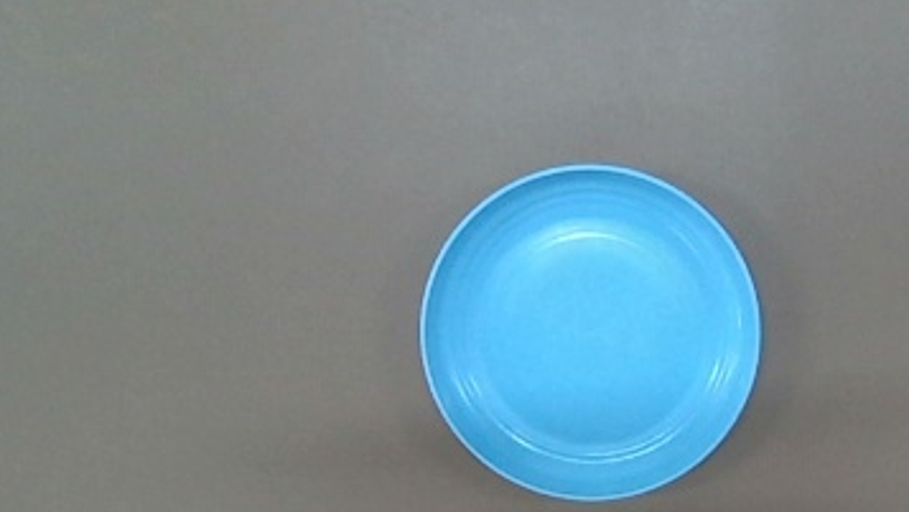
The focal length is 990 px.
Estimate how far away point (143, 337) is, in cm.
60.5
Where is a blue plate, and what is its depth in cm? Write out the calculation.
Position in the image: (589, 301)
Edges: (471, 213), (708, 451)
Size in pixels = √((708 − 471)² + (451 − 213)²) = 336 px
Actual size ≈ 19.7 cm
Distance from the camera = focal length × actual size ÷ size in pixels = 990 × 19.7 ÷ 336 = 58.0 cm
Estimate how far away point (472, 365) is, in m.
0.594
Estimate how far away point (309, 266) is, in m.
0.595
